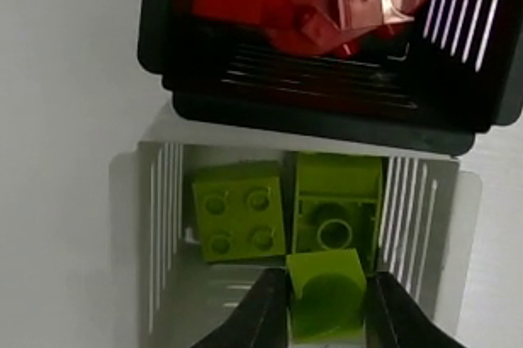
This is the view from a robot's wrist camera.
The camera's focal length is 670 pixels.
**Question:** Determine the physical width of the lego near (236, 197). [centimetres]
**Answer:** 3.1 centimetres

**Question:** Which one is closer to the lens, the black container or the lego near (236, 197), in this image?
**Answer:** the black container

